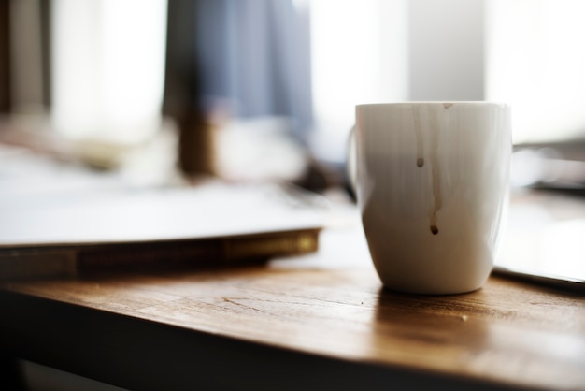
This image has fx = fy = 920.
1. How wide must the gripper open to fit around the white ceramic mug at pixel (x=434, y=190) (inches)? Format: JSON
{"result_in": 3.2}
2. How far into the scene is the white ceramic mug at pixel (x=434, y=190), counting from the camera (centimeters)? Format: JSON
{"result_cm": 49.4}
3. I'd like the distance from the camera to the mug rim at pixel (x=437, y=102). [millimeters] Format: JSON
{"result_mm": 493}
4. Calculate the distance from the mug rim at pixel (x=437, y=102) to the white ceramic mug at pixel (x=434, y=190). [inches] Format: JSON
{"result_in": 1.9}
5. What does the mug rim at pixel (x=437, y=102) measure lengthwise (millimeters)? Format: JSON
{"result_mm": 81}
